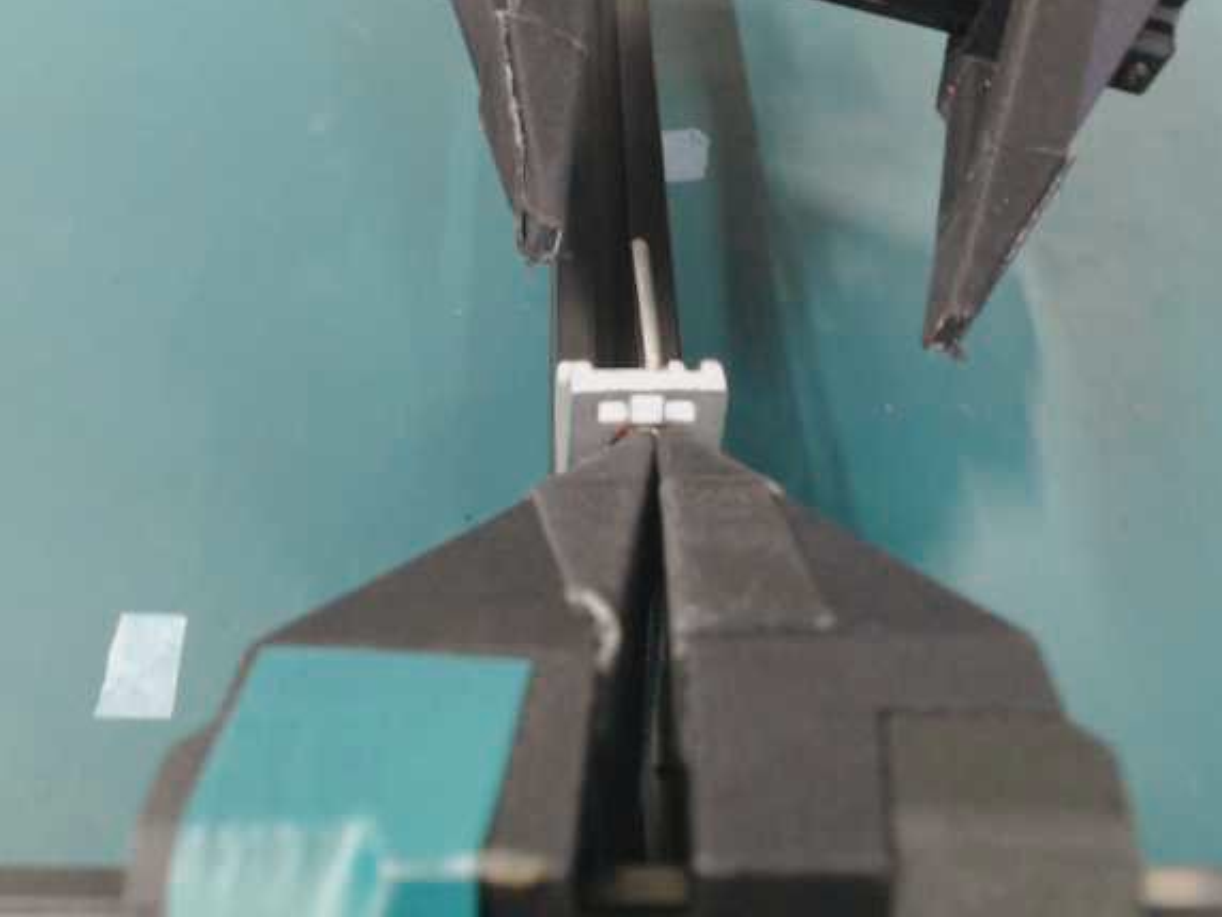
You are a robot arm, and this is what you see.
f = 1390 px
1. Find the true width of the pale tape scrap. Report lengths in centimeters. Round it.
1 cm
2. how far away is the pale tape scrap from the camera in this shot
Report lengths in centimeters. Round it.
21 cm
